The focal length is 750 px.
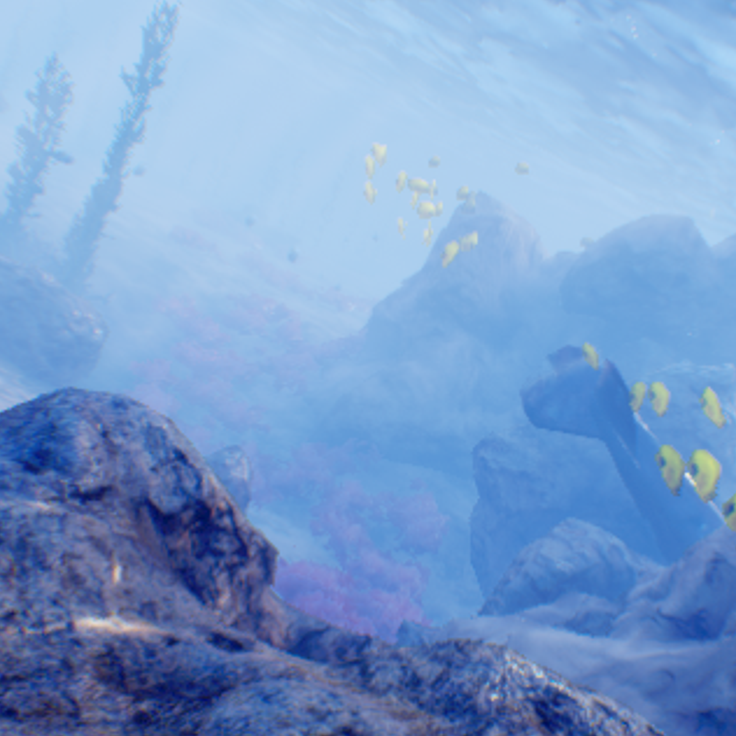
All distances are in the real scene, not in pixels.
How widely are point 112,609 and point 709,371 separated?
1659 cm

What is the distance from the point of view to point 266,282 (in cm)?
3358

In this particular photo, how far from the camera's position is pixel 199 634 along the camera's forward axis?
355 centimetres

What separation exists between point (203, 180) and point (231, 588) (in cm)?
7247

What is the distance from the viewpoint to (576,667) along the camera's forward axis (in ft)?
23.5

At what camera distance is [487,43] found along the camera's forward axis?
30.2 meters

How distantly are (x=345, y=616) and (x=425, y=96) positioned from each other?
148ft

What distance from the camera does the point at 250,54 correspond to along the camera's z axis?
77603 millimetres

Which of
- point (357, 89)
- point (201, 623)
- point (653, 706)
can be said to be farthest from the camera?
point (357, 89)

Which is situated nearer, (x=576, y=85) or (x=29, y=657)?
(x=29, y=657)

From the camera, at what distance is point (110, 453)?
4179mm

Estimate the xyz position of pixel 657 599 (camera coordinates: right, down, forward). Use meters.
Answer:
(3.38, 2.70, 8.16)

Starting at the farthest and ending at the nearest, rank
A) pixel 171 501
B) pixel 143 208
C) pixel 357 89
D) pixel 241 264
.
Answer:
pixel 357 89, pixel 143 208, pixel 241 264, pixel 171 501

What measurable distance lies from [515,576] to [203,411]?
12.4m

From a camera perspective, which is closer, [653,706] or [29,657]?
[29,657]

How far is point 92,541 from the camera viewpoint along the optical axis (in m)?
3.64

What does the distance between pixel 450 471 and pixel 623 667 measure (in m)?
14.3

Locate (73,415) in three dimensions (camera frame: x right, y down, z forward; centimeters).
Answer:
(-153, 27, 423)

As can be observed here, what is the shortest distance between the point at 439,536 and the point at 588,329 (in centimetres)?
839

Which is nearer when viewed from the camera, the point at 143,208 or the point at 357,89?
the point at 143,208

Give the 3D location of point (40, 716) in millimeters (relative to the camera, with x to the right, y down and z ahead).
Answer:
(-1072, 1176, 2643)

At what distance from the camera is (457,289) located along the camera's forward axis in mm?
22161

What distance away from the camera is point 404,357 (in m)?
22.5
